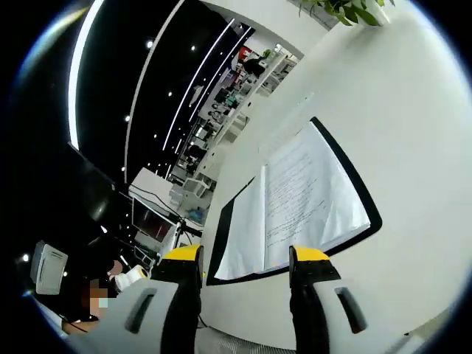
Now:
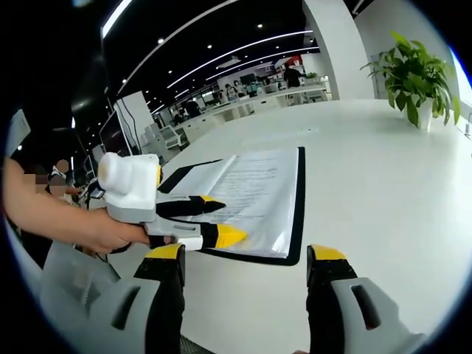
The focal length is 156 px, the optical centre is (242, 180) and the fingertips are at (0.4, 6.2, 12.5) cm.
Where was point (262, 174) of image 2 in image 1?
[299, 165]
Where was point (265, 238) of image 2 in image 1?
[341, 221]
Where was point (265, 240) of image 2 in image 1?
[342, 223]
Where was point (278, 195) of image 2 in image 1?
[326, 174]
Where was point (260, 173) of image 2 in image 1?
[297, 166]
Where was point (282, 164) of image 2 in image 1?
[310, 145]
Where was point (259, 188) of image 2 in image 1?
[305, 180]
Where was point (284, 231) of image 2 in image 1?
[354, 203]
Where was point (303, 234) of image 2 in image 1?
[370, 194]
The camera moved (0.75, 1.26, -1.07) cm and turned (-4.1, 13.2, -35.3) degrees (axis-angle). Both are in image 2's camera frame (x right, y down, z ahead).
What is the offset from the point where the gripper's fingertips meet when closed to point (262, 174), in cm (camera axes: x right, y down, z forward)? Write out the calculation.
In image 1: (299, 165)
Lens distortion: small
Corrected for the turn = (299, 165) rotated by (4.1, -13.2, 35.3) degrees = (264, 179)
Disparity in y = 179 - 174 = 5 px, too small to triangulate
Depth: about 33.2 cm
Right of the camera = (x - centre x) * depth / focal length = (262 - 242) * 33.2 / 156 = 4.3 cm
Down from the camera = (y - centre y) * depth / focal length = (174 - 180) * 33.2 / 156 = -1.3 cm
From the fingertips = (right, down, depth) - fingertips = (4.3, -1.3, 33.2) - (0.4, 6.2, 12.5) = (3.9, -7.5, 20.7) cm
Between the fingers? no
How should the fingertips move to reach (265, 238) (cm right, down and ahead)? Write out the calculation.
In image 1: (341, 221)
Lens distortion: too large to triangulate
Depth: about 18.9 cm
Right of the camera: about 3.0 cm
Down from the camera: about 7.5 cm
From the fingertips = (right, down, depth) - fingertips = (3.0, 7.5, 18.9) - (0.4, 6.2, 12.5) = (2.6, 1.3, 6.4) cm
Between the fingers? no
